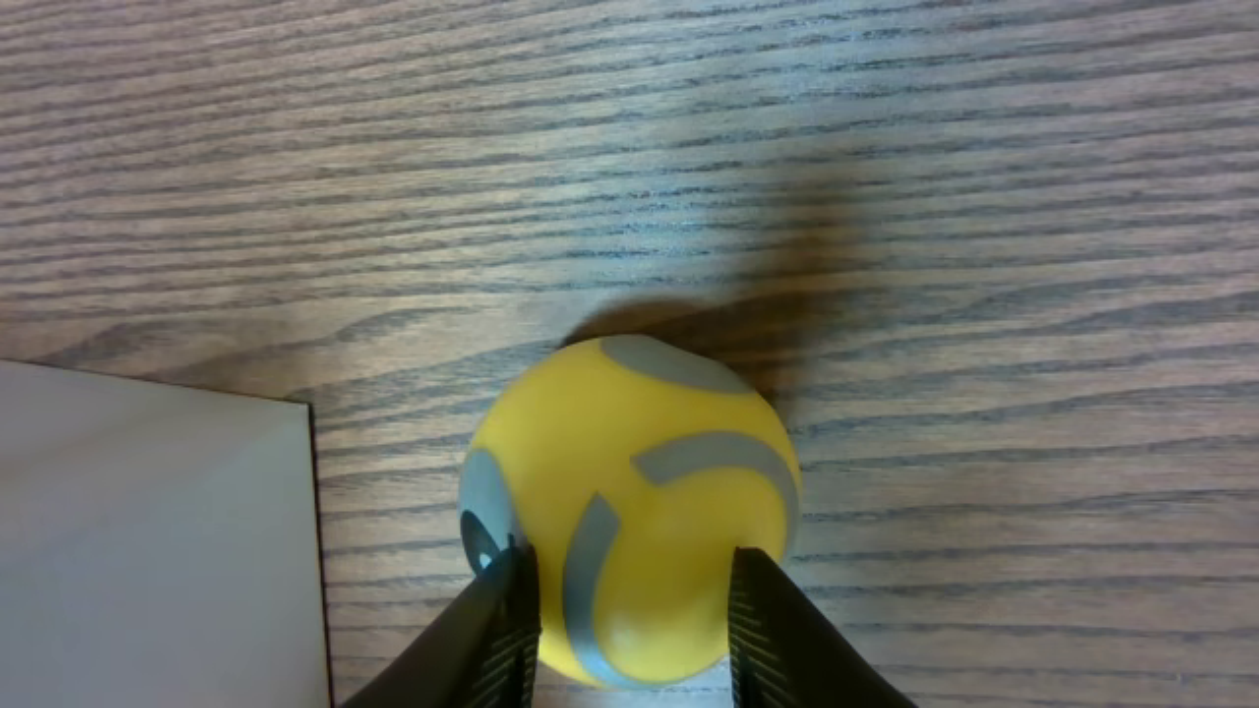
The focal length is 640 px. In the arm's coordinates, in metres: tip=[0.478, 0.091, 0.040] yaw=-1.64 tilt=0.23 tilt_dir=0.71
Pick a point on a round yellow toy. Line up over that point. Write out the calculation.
Round yellow toy: pixel (632, 471)
Where the gripper would land: (622, 585)
Error right in the picture ≈ 0.001 m
Error up in the picture ≈ 0.017 m
Picture right, in the arm's axes = (cos(yaw), sin(yaw)) = (cos(-1.64), sin(-1.64)) = (-0.069, -0.998)
Picture up, in the arm's axes = (-sin(yaw), cos(yaw)) = (0.998, -0.069)
Move = error right × picture right + error up × picture up = 0.001 × (-0.069, -0.998) + 0.017 × (0.998, -0.069) = (0.017, -0.002) m
New position = tip + move = (0.478, 0.091) + (0.017, -0.002) = (0.495, 0.089) m
Length of the move = √(0.017² + (-0.002)²) = 0.017 m
Lined up before moving (within 0.02 m)? 0.017 < 0.02, so yes
